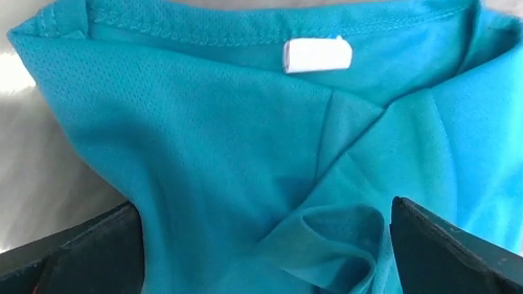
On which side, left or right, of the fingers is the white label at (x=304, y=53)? Right
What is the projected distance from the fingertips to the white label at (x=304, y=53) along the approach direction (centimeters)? Approximately 5.2 centimeters
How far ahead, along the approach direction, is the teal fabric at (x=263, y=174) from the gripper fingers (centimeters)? Approximately 1.5 centimeters
